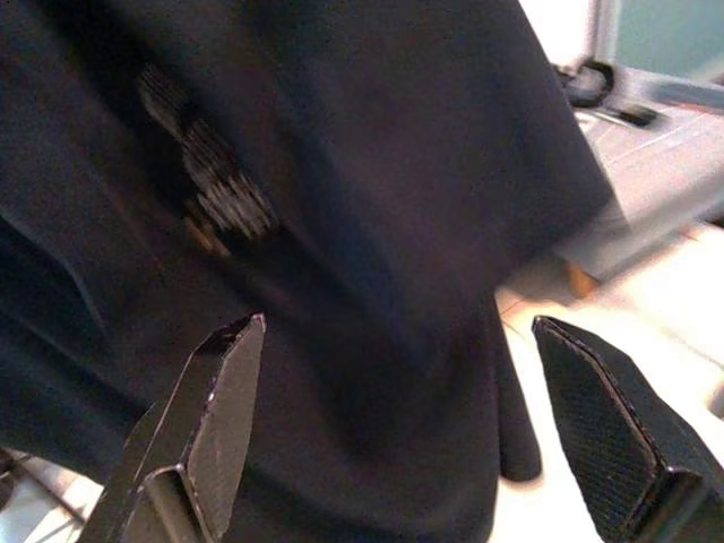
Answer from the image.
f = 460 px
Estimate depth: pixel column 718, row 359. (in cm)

I'd say 86.2cm.

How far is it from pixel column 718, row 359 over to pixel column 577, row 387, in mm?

About 1008mm apart.

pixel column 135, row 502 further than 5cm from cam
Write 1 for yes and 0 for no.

1

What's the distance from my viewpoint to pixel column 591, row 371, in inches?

3.4in, roughly.

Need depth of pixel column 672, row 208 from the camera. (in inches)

About 33.8in from the camera.

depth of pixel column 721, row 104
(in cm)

89.0cm.

